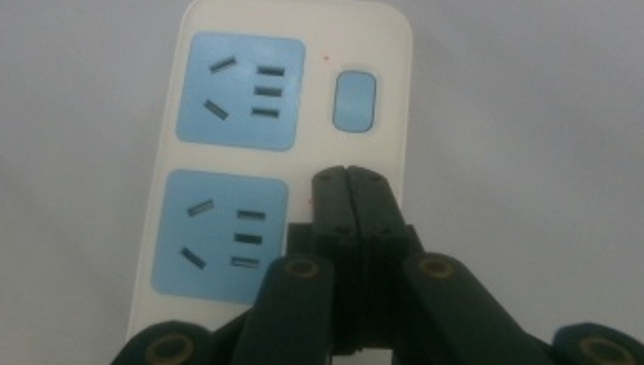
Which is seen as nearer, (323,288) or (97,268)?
(323,288)

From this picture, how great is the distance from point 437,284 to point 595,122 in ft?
0.388

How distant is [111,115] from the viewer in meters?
0.149

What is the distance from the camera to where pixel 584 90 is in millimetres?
150

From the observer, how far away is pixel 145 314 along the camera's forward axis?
0.359 ft

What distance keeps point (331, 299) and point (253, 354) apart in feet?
0.052

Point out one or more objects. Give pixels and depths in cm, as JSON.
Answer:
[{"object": "strip", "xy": [221, 183], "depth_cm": 11.4}, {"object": "blue switch", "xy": [354, 101], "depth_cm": 11.9}]

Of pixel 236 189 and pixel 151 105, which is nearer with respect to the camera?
pixel 236 189

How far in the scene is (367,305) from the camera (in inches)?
3.12

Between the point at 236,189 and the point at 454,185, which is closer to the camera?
the point at 236,189

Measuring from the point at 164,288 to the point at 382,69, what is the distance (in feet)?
0.284

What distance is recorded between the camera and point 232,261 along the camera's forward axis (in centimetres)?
11.2

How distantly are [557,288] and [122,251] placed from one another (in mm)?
148

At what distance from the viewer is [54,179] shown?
14.5 cm

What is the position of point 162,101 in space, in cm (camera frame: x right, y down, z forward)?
(-5.9, -3.0, 14.9)

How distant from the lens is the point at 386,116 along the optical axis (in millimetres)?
118

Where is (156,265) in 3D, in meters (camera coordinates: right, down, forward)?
(-0.045, 0.022, 0.111)

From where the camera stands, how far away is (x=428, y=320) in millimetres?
62
